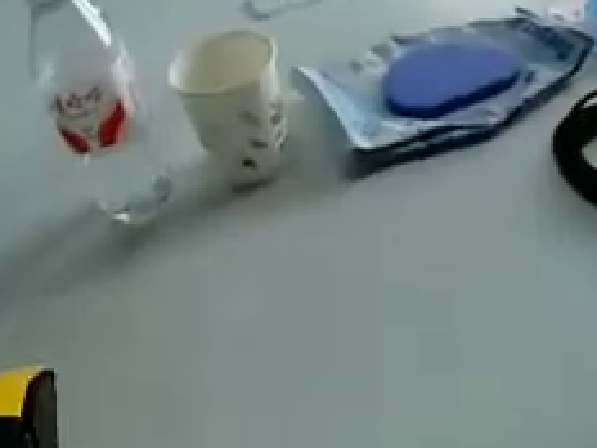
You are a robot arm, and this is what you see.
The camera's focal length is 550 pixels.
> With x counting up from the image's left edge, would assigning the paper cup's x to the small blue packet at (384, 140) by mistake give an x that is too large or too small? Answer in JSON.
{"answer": "too small"}
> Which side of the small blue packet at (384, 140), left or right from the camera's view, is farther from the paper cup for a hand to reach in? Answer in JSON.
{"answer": "right"}
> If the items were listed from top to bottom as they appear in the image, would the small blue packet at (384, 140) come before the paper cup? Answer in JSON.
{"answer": "no"}
